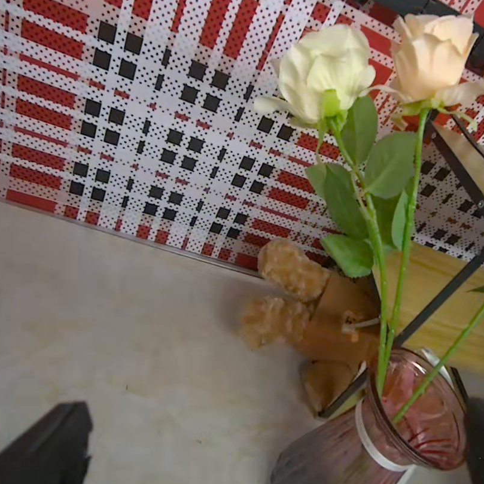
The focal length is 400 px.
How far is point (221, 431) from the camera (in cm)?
47.1
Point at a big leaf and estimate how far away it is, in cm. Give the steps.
Pixel: (390, 166)
Edges: (389, 197), (391, 133)
Apparent size = sqrt((391 - 389)**2 + (197 - 133)**2) = 64 px
Real size ~ 4.0 cm
Distance from the camera = focal length * real size / apparent size = 400 * 4.0 / 64 = 25.0 cm
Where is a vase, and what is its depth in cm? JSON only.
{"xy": [338, 478], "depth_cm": 37.0}
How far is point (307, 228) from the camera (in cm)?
68.9
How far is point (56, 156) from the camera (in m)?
0.570
